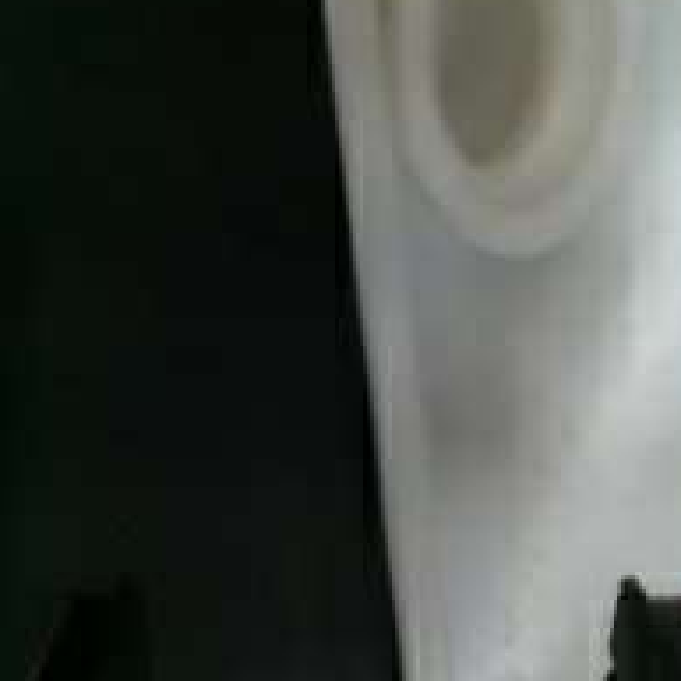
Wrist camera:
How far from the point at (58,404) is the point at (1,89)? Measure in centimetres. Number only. 3.7
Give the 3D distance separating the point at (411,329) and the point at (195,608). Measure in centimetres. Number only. 6.0
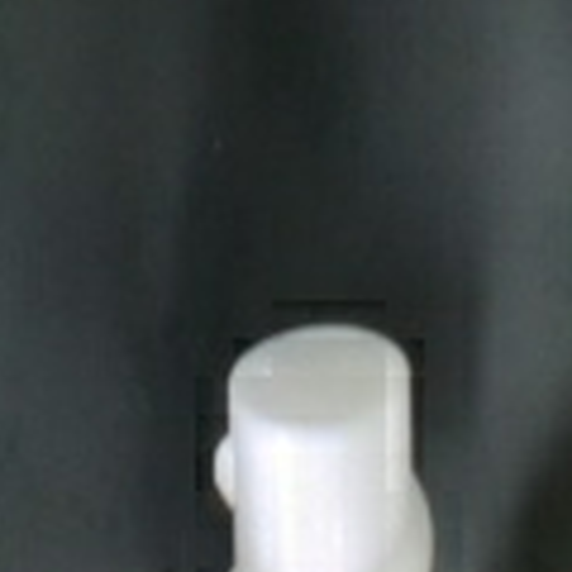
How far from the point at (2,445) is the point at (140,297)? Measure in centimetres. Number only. 2.3
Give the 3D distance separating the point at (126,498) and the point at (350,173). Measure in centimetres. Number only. 3.9
